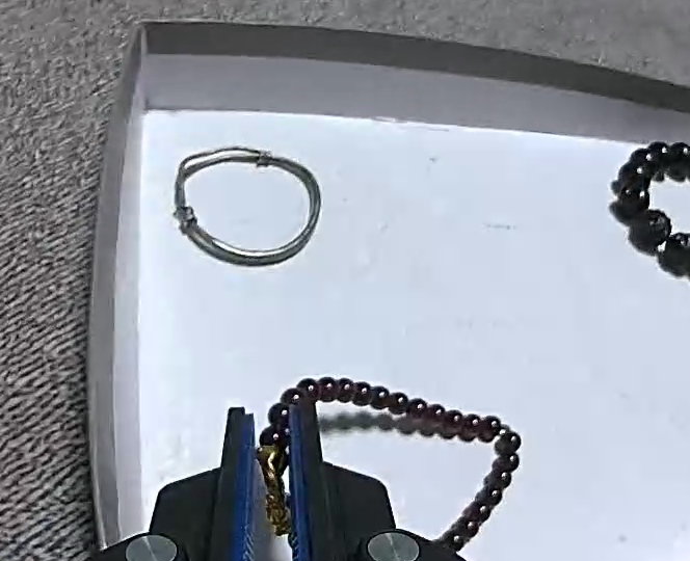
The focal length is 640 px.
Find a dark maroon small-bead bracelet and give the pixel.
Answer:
(442, 421)

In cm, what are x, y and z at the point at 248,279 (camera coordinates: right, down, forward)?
(-2.7, 0.0, 17.9)

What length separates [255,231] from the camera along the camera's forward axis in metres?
0.19

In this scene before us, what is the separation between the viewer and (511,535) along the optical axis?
149mm

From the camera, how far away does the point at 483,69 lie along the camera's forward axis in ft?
0.77

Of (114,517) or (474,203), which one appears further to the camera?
(474,203)

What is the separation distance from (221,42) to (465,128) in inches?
4.03

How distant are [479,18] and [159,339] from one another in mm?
257

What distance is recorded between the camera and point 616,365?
19.2 cm

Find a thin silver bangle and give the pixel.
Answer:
[246, 205]

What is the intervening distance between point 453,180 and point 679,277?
0.10 meters

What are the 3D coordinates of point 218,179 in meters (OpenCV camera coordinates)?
(-0.040, -0.032, 0.200)

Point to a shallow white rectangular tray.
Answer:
(125, 229)

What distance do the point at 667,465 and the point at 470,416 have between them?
0.07 metres

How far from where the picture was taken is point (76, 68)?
21.7 centimetres

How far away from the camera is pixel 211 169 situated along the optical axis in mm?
201

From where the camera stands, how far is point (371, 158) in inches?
8.83

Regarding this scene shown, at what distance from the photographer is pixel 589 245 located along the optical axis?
0.22 metres

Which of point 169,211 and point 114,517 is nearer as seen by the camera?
point 114,517

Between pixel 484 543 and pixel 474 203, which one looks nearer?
pixel 484 543
